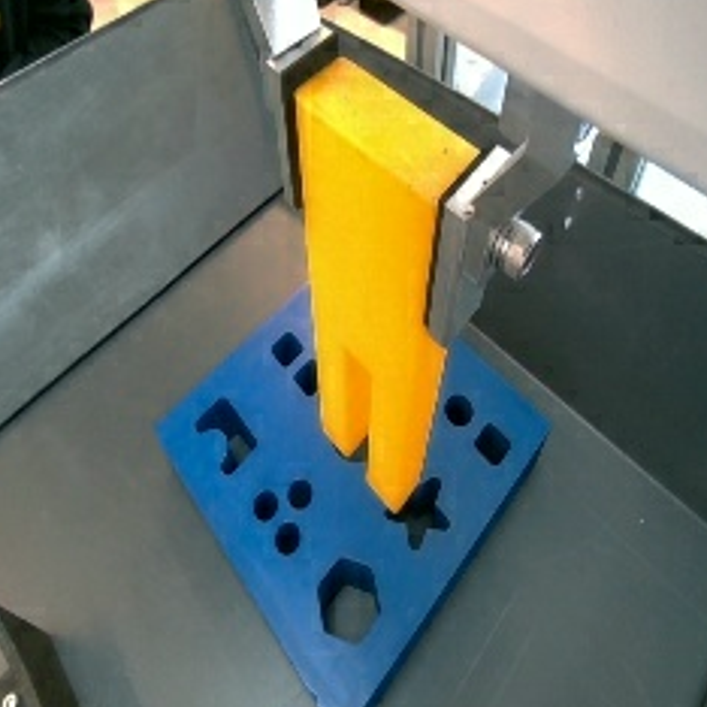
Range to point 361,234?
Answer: around 0.133 m
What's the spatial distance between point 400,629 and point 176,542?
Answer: around 0.196 m
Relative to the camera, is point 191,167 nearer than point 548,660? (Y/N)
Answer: N
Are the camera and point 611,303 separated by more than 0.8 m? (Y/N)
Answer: N
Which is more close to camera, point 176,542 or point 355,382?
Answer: point 355,382
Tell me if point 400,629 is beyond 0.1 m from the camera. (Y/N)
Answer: Y
